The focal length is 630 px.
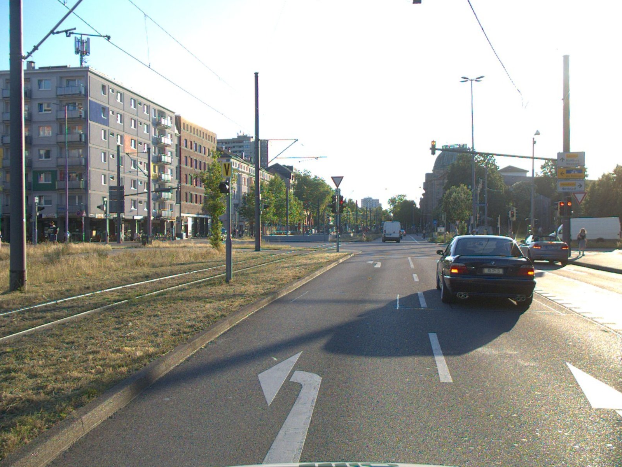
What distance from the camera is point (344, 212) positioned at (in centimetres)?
4036

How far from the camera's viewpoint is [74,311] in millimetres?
11578

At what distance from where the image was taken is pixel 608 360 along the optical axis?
7.60m

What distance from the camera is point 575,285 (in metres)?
17.6

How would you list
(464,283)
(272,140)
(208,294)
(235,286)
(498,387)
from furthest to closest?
(272,140), (235,286), (208,294), (464,283), (498,387)

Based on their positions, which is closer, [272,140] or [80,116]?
[272,140]

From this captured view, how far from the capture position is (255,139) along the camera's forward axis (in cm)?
4120

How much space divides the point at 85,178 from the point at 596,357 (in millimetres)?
79110

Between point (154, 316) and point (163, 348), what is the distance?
2.81 meters

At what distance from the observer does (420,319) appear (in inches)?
426

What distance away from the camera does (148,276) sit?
19.7 metres

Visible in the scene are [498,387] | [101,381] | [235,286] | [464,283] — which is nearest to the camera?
[101,381]

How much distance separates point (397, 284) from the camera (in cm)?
1741

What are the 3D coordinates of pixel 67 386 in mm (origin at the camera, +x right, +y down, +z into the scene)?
(-2170, 1298, 5625)

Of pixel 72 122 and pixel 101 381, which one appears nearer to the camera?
pixel 101 381

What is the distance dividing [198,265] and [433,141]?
19.2 m

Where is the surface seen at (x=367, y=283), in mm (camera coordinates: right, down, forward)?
(1569, 1330, 17493)

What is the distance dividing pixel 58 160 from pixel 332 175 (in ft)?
171

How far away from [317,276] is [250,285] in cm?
409

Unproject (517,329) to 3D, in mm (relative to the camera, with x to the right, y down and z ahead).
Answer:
(3212, 1427, 9736)

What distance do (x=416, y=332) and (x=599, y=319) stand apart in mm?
3852

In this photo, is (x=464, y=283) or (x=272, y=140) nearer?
(x=464, y=283)

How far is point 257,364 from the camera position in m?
7.07
